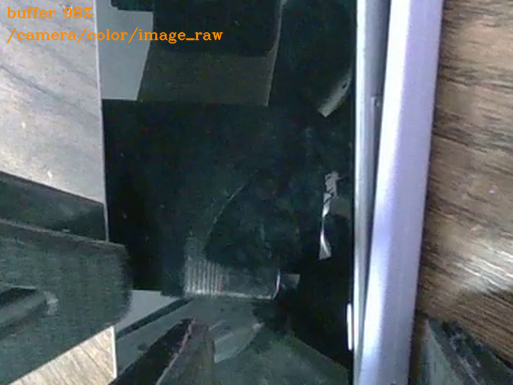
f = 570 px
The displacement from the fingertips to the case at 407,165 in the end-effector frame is 1.4 centimeters right, 3.1 centimeters up and 0.9 centimeters forward.
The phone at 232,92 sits 5.0 centimeters from the gripper's fingertips.
